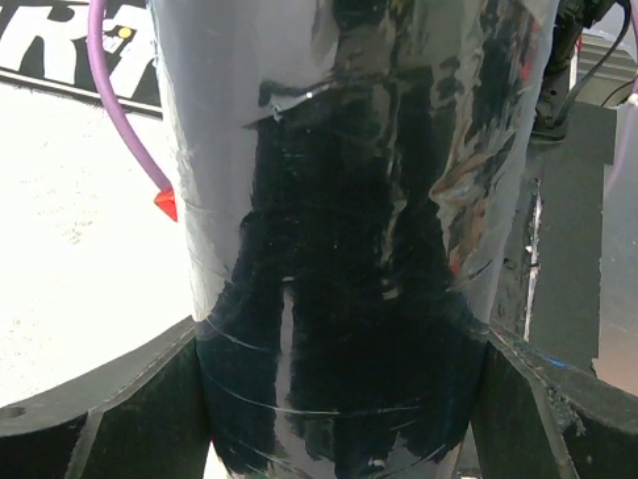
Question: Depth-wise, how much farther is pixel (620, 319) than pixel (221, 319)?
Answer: Roughly 291 mm.

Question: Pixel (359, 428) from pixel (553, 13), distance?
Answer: Roughly 79 mm.

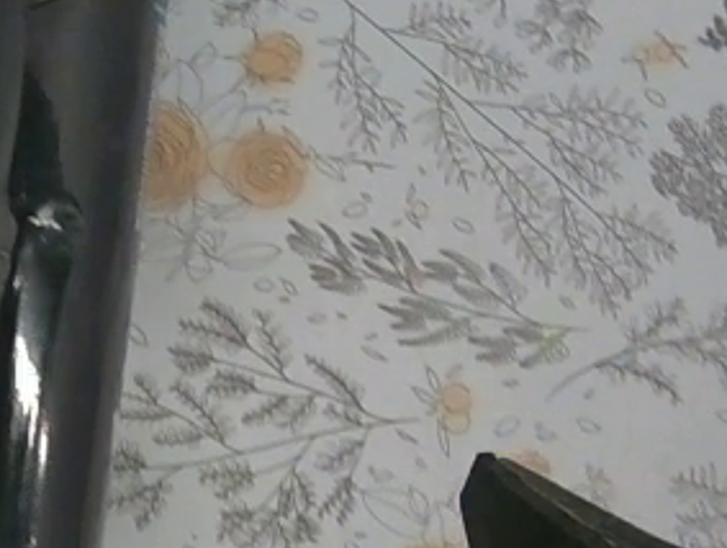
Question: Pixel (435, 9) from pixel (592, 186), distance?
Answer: Roughly 86 mm.

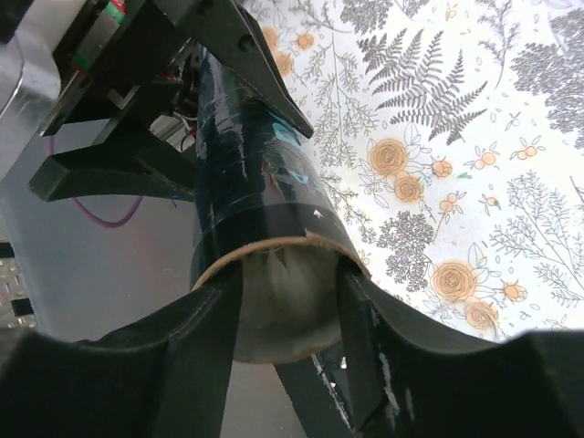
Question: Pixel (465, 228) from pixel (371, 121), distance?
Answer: Roughly 151 mm.

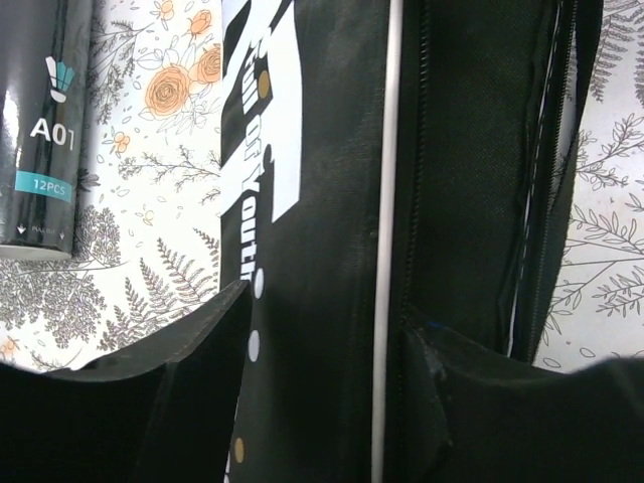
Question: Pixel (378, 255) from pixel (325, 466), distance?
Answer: Roughly 62 mm.

